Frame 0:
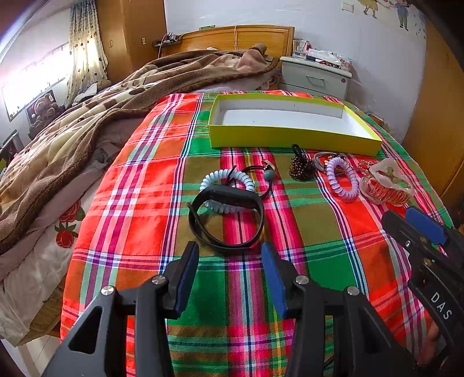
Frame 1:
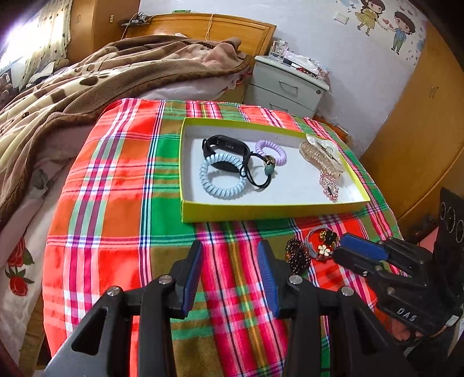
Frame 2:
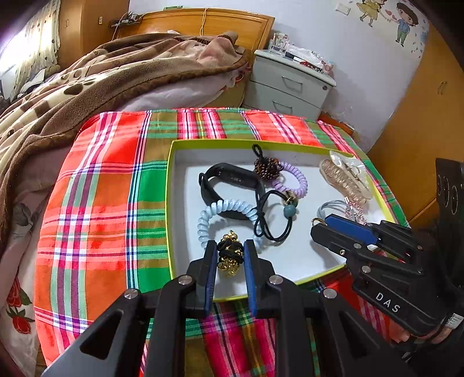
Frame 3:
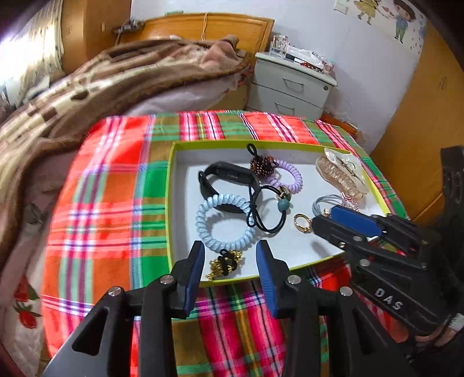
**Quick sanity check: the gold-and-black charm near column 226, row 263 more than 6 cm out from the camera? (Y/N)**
Y.

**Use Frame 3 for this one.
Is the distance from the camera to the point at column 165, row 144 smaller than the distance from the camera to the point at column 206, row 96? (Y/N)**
Y.

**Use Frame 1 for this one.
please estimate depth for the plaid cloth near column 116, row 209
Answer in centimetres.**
~15.7 cm.

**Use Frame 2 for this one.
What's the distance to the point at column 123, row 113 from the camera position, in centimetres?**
~22.5 cm.

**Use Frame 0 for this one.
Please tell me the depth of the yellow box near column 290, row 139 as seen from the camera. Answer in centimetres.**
~21.9 cm.

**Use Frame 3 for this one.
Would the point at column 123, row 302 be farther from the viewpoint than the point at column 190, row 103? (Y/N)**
N.

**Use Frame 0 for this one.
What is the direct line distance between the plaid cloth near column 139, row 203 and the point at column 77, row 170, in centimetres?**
~31.7 cm.

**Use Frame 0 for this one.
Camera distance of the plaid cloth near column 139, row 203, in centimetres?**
~17.4 cm.

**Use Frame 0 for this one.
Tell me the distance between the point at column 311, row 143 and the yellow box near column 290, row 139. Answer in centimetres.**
~3.3 cm.

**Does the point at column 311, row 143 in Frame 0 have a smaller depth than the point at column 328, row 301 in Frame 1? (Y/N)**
N.

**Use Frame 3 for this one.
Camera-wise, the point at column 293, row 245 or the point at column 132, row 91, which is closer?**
The point at column 293, row 245.

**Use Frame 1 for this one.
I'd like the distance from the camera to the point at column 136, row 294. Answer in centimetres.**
~6.9 cm.

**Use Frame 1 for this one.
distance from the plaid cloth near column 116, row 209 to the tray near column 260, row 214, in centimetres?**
~15.1 cm.

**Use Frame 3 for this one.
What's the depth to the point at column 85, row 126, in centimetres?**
~27.1 cm.

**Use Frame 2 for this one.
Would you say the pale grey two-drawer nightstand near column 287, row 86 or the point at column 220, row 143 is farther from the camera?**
The pale grey two-drawer nightstand near column 287, row 86.

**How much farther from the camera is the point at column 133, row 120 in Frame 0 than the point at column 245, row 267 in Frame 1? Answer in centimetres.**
25.9 cm.

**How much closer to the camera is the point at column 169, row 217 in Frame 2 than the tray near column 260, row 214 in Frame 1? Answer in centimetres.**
5.0 cm.

